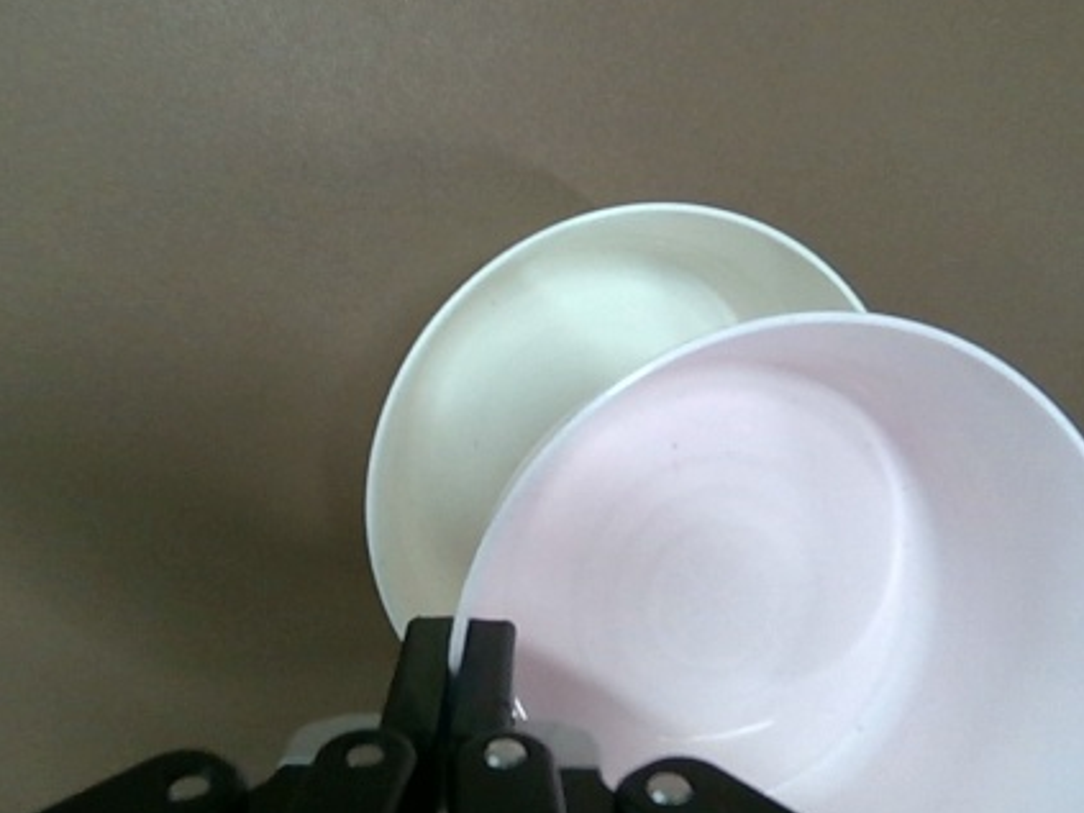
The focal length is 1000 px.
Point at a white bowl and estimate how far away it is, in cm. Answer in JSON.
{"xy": [542, 370], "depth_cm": 23.2}
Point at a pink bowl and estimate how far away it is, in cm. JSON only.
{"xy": [818, 603], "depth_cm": 18.5}
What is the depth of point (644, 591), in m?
0.182
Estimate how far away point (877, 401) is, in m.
0.171
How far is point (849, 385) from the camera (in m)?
0.171
